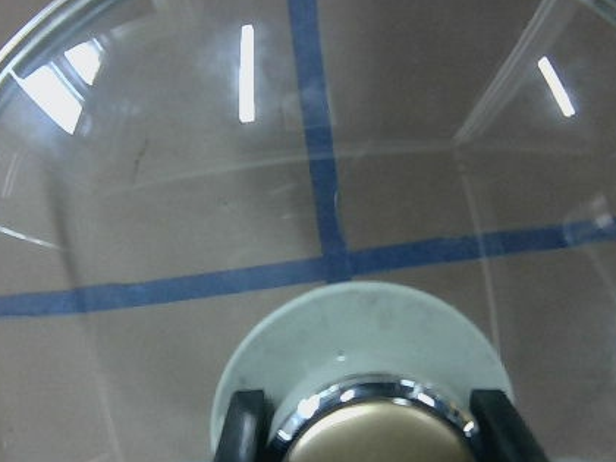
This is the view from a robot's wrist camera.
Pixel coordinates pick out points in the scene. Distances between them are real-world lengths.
The point at (198,233) lies at a distance from the point at (245,324) of about 0.036 metres.
The point at (255,354) lies at a distance from the point at (341,28) of about 0.119 metres.
The point at (311,50) lies at a distance from the point at (352,8) of about 0.019 metres.
